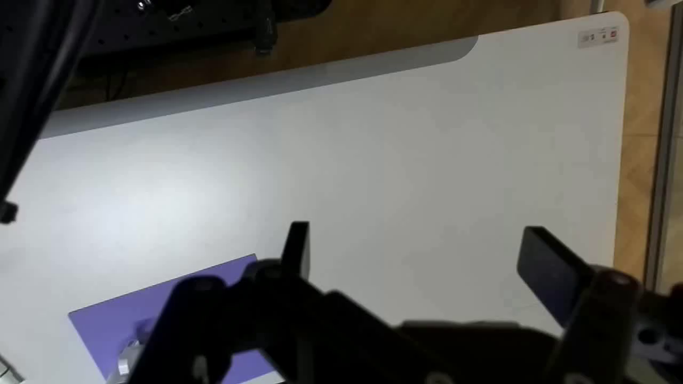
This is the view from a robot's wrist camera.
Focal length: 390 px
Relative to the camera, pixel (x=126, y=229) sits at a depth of 0.636 m.
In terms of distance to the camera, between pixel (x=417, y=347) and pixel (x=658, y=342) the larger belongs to pixel (x=658, y=342).
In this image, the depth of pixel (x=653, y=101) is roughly 0.861 m.
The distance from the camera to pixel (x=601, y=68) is 0.758 m.
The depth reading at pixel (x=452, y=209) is 0.769 m.
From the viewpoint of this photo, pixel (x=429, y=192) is 0.746 m away.
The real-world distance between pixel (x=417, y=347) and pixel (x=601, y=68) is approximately 0.879 m.
